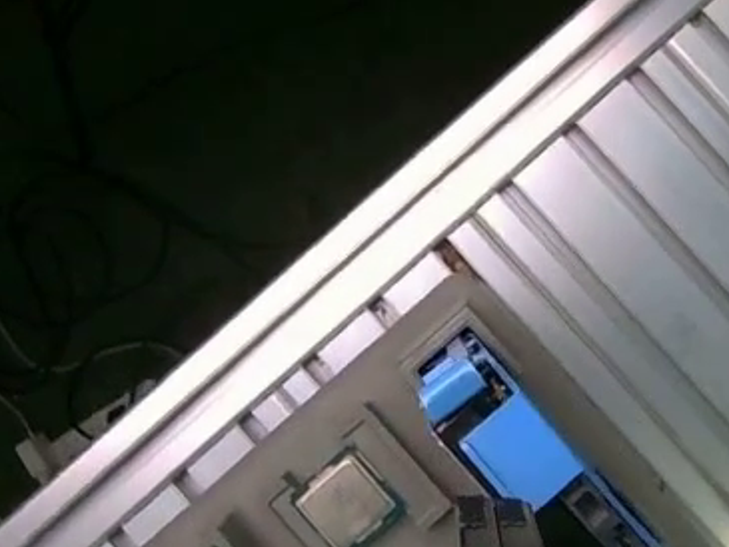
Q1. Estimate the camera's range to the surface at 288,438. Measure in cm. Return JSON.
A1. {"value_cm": 36.0}

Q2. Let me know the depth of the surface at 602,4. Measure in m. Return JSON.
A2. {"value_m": 0.349}

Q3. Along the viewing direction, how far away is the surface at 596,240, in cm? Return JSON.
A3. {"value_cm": 35.3}

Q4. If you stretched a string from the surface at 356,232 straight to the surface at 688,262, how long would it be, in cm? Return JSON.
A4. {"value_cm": 15.3}

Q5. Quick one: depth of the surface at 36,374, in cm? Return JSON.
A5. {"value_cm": 126.1}

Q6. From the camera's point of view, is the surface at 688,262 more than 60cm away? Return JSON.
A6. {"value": false}

